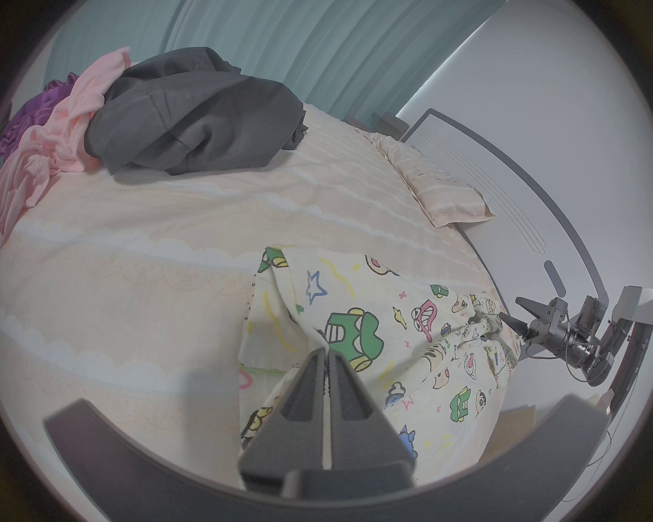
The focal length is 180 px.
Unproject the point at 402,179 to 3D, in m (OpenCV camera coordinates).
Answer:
(0.299, -0.315, 0.617)

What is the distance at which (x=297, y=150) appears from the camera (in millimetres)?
277

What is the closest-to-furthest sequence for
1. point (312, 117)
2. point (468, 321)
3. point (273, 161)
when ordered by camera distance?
point (273, 161)
point (468, 321)
point (312, 117)

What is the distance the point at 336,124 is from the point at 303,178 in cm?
72.4

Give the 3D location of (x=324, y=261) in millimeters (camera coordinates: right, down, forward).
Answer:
(-1, 1, 128)

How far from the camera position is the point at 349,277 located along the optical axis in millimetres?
132

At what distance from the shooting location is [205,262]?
0.341 feet

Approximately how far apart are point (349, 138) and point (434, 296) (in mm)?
678

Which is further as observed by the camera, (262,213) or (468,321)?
(468,321)

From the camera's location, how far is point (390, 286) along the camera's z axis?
0.146 m

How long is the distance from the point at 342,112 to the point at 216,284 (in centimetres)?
162.1

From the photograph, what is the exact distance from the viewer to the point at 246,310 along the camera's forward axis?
10.4cm

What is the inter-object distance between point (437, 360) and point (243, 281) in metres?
0.155

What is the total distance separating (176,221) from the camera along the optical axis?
10.4 cm

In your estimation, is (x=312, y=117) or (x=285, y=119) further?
(x=312, y=117)

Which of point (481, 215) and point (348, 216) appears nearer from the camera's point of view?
point (348, 216)

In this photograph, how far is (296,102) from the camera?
170mm

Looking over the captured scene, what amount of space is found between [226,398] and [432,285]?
0.808 feet

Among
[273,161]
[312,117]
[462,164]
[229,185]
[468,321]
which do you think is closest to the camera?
[229,185]

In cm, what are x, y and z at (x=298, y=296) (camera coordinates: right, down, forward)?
(-1.7, 2.2, 10.7)

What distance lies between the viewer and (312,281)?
0.116 metres

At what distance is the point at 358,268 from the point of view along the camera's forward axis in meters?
0.138

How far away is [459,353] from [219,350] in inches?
9.96
